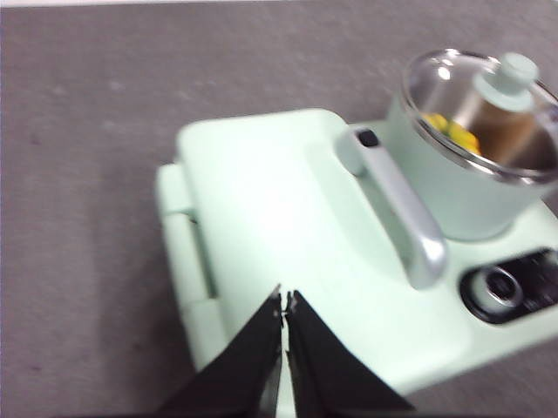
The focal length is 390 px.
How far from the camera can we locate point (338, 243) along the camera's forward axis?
0.300 m

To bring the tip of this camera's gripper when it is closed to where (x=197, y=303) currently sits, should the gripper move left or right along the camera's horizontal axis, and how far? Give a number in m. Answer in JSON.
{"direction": "left", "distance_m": 0.060}

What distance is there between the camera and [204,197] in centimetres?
31.1

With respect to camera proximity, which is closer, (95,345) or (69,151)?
(95,345)

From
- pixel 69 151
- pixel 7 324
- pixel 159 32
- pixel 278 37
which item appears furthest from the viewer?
pixel 278 37

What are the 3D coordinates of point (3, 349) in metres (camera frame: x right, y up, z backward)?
(-0.216, -0.108, -0.303)

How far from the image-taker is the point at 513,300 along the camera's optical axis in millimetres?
314

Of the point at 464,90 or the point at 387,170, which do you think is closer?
the point at 387,170

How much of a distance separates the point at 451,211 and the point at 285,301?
0.248 meters

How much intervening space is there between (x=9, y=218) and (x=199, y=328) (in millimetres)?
238

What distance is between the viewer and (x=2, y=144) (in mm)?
417

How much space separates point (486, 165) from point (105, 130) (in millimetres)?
391

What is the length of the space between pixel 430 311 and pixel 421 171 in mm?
116

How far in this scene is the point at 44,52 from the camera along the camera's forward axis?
1.691ft

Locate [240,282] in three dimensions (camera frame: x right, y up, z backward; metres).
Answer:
(-0.031, -0.050, -0.270)

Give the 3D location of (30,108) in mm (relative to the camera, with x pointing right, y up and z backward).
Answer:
(-290, 116, -454)

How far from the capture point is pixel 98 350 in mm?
313

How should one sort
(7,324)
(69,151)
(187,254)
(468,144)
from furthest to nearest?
(69,151) → (468,144) → (7,324) → (187,254)

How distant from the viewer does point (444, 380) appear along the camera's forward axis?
13.34 inches

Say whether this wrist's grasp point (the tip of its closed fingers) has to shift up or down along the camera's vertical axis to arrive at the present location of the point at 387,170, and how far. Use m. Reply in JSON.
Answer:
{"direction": "up", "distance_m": 0.060}

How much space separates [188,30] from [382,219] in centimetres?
45.7

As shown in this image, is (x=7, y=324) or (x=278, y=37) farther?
(x=278, y=37)

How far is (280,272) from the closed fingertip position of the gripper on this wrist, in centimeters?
15.6

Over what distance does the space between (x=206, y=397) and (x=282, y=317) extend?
36 millimetres

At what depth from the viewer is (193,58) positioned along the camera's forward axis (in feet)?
1.836

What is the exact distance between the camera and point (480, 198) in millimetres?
318

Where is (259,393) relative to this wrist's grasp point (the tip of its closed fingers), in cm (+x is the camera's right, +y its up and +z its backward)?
(-0.6, -0.6, 4.6)
